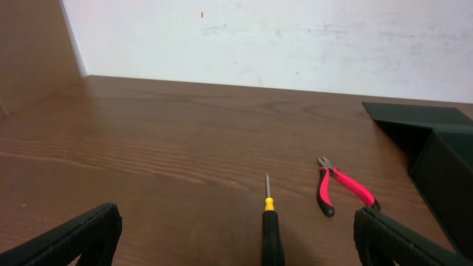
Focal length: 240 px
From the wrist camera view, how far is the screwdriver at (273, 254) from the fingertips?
About 17.7 centimetres straight-line.
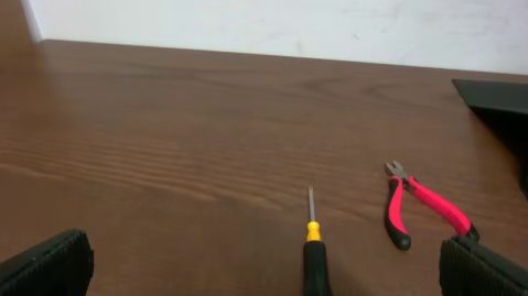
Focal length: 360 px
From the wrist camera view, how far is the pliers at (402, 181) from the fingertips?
About 29.1 centimetres straight-line.
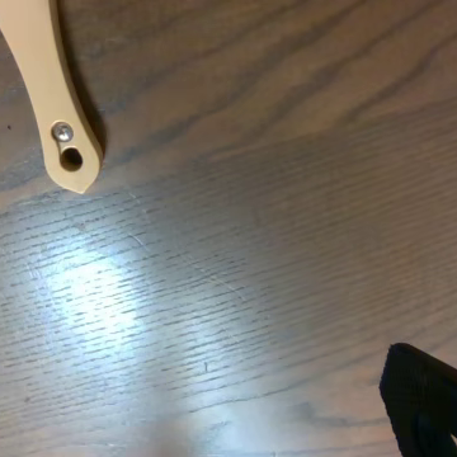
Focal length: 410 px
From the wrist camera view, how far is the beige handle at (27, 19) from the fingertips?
About 14.8 centimetres straight-line.
